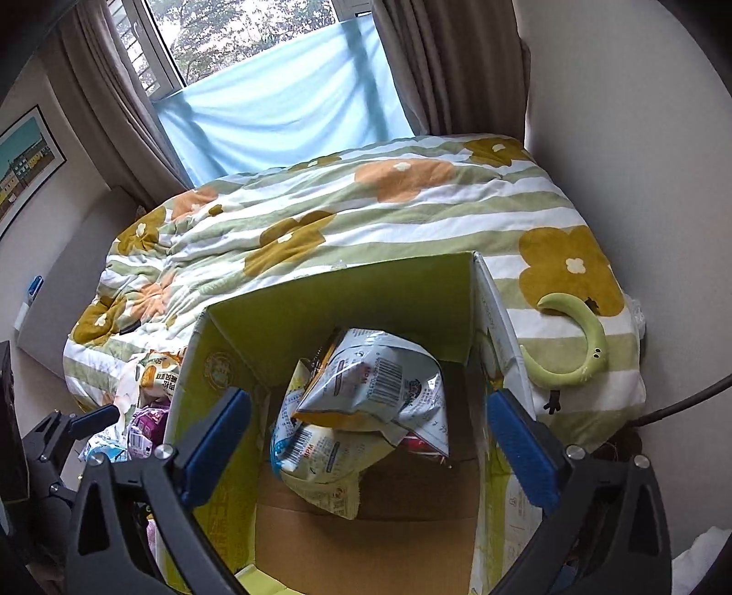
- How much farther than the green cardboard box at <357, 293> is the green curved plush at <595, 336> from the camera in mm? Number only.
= 163
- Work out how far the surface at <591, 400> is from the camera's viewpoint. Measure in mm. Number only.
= 361
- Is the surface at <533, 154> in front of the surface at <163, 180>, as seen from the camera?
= yes
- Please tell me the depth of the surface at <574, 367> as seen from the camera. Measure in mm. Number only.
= 392
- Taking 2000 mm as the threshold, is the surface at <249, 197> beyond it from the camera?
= no
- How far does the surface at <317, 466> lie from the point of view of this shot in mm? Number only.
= 179
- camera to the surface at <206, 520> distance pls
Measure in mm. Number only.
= 157
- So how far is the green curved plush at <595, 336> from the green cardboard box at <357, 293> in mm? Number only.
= 461
